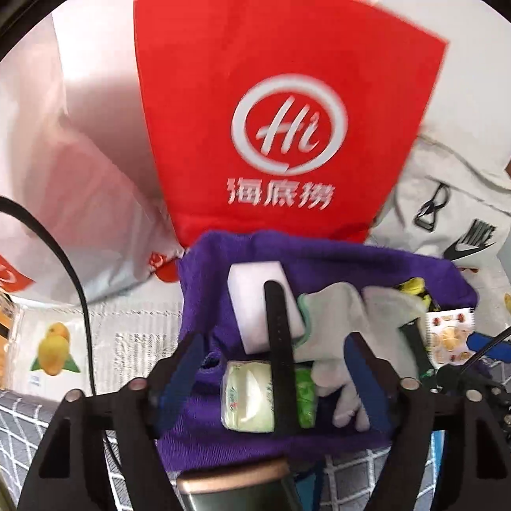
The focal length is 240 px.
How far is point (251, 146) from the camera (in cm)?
16.9
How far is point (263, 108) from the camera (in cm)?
14.2
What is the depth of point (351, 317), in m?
0.185
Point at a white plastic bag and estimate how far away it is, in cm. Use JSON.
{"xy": [80, 177], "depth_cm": 13.2}
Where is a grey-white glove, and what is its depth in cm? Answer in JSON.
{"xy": [337, 326], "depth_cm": 17.8}
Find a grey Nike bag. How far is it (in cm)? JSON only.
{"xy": [454, 219], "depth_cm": 24.2}
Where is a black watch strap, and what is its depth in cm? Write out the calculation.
Pixel: (281, 353)
Edge pixels: (269, 359), (293, 357)
Span in the image = √((293 − 269)² + (359 − 357)²) = 24 px
True span ≈ 1.9 cm
Distance = focal length × true span ÷ span in the image = 240 × 1.9 ÷ 24 = 19.0 cm
